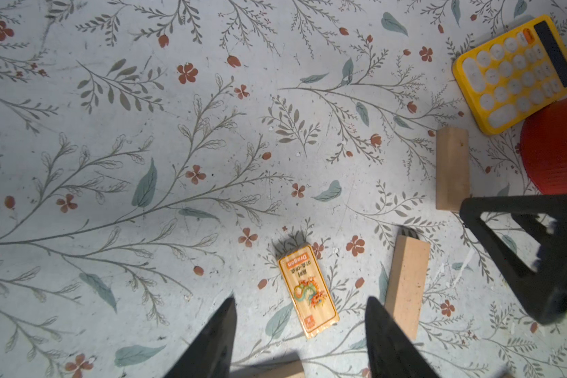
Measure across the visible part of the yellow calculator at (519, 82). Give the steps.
Physical size ~ 8.5 cm
Edge pixels: (497, 37), (534, 112)
Size in pixels = sqrt((534 - 497)**2 + (112 - 37)**2) = 84 px
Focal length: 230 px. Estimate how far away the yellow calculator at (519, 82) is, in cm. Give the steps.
Distance from the camera = focal length * physical size / size in pixels = 230 * 8.5 / 84 = 23.3 cm
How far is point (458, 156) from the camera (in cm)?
21.8
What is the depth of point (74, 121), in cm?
17.0
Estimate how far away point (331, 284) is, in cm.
19.5
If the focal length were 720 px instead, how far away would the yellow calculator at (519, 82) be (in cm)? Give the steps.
Distance from the camera = focal length * physical size / size in pixels = 720 * 8.5 / 84 = 72.9 cm
